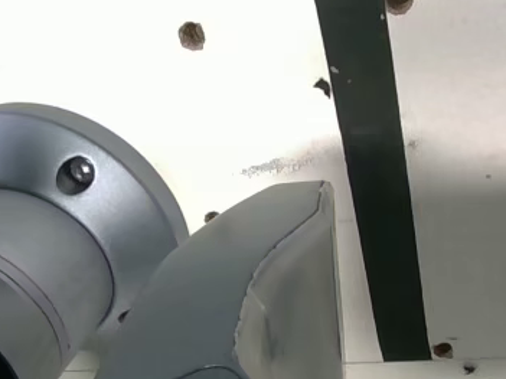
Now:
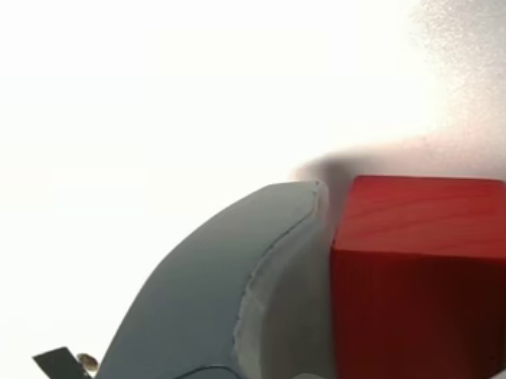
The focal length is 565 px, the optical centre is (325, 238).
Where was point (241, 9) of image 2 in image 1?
out of view
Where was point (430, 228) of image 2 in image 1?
out of view
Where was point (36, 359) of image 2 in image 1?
out of view
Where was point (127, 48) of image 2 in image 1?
out of view
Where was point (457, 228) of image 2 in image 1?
out of view
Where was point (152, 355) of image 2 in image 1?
on the gripper
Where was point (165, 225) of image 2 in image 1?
out of view
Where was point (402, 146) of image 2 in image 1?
out of view
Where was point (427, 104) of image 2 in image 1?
out of view
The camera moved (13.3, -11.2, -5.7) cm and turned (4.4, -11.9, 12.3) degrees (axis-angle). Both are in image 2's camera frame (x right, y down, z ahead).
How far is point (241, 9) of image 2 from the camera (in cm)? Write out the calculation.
In image 1: out of view, so can't triangulate
Estimated depth ≈ 14.0 cm
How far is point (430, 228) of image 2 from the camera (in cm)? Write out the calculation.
In image 1: out of view, so can't triangulate
Estimated depth ≈ 12.4 cm
